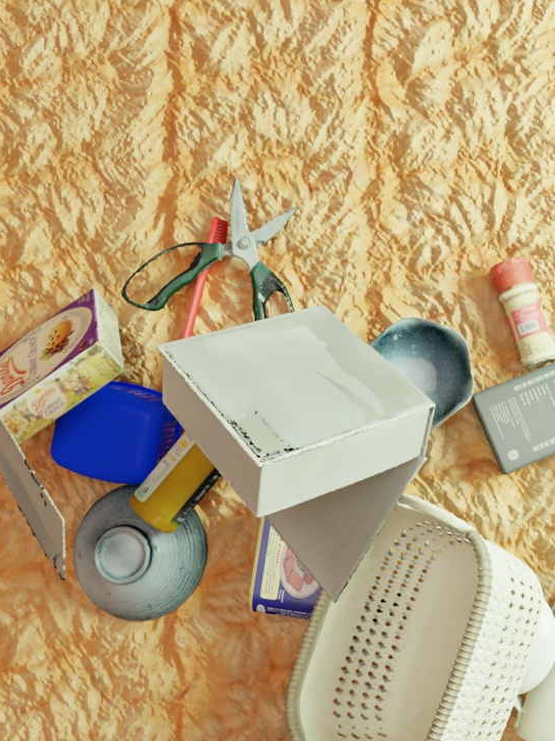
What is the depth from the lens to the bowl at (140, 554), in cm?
92.0
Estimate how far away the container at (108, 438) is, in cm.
92.6
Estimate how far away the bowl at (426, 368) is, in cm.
92.8
